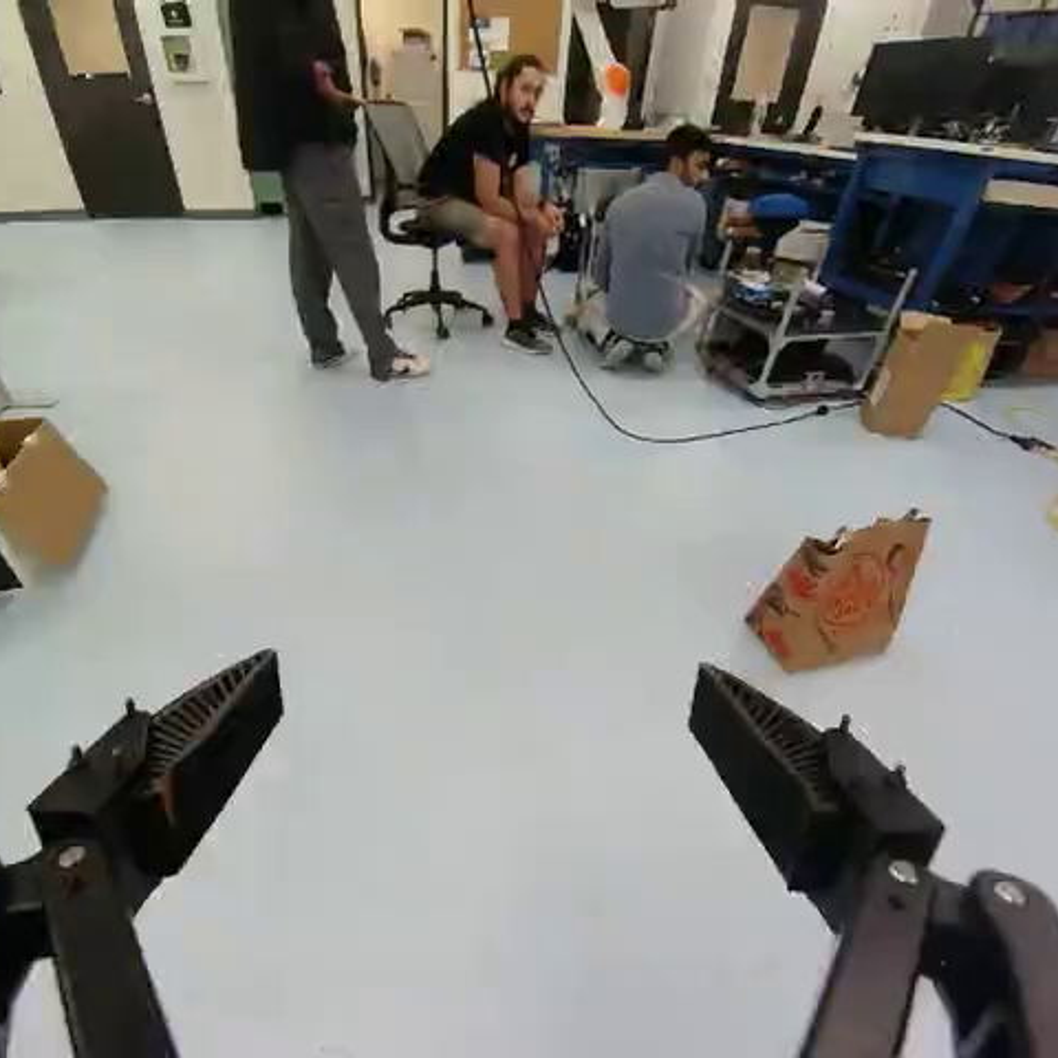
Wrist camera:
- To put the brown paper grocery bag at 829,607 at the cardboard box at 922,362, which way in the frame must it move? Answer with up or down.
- Up
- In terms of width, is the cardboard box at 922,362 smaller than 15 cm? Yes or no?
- No
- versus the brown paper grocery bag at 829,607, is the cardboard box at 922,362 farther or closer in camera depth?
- Farther
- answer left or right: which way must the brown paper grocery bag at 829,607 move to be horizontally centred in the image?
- Left
